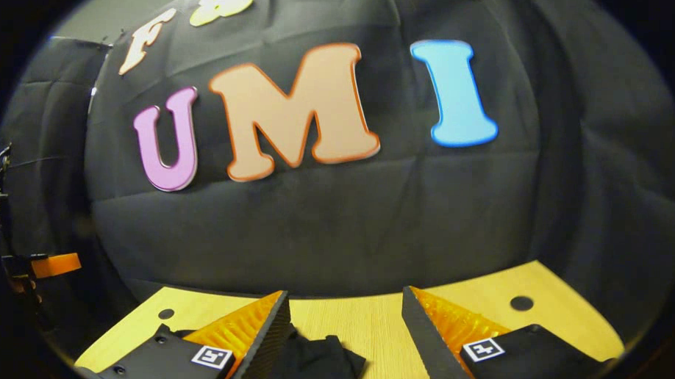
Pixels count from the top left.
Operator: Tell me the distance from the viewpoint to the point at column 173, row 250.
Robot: 592 millimeters.
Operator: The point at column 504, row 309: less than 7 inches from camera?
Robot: No.
